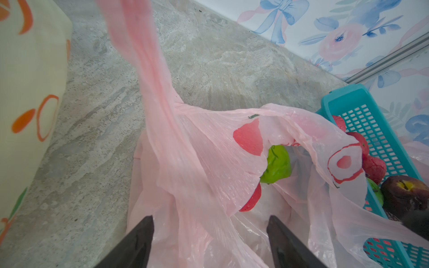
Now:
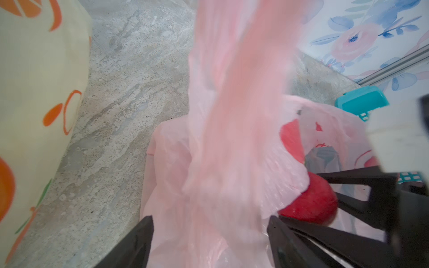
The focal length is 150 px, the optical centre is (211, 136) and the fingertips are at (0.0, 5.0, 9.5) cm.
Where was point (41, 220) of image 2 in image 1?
[20, 231]
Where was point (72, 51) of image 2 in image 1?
[46, 55]
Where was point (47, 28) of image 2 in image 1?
[17, 32]
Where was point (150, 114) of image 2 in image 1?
[137, 118]
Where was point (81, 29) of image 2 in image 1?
[56, 31]
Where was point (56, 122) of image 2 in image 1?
[28, 129]
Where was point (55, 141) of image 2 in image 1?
[29, 148]
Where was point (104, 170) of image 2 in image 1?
[88, 176]
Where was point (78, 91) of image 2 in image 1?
[55, 95]
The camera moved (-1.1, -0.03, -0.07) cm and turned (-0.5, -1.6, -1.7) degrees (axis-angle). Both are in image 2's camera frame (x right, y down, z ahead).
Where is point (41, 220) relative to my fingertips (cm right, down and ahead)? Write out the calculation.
Match in image 1: (20, 231)
Lens distortion: small
Corrected for the turn = (20, 231) rotated by (0.5, 1.6, 1.7) degrees = (29, 221)
Parallax in x = 29 - 41 = -12 px
Pixels from centre = 29 - 211 = -182 px
Depth = (focal length · move right - pixels from centre · move ahead) / parallax = (150 · (-1.1) - (-182) · (-0.07)) / (-12) = (-165 - 12.74) / (-12) = -177.74 / (-12) = 14.8 cm
Right of the camera ≈ -16.8 cm
Down from the camera ≈ 7.8 cm
Offset = (right, down, depth) - fingertips = (-16.8, 7.8, 14.8) - (0.0, 5.0, 9.5) = (-16.8, 2.8, 5.3) cm
Between the fingers? no
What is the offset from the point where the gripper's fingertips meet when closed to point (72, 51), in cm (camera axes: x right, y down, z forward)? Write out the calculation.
Match in image 1: (46, 55)
Lens distortion: small
Corrected for the turn = (46, 55) rotated by (0.5, 1.6, 1.7) degrees = (57, 51)
Parallax in x = 57 - 72 = -15 px
Pixels from centre = 57 - 211 = -154 px
Depth = (focal length · move right - pixels from centre · move ahead) / parallax = (150 · (-1.1) - (-154) · (-0.07)) / (-15) = (-165 - 10.78) / (-15) = -175.78 / (-15) = 11.7 cm
Right of the camera ≈ -10.8 cm
Down from the camera ≈ -6.2 cm
Offset = (right, down, depth) - fingertips = (-10.8, -6.2, 11.7) - (0.0, 5.0, 9.5) = (-10.8, -11.2, 2.2) cm
Between the fingers? no
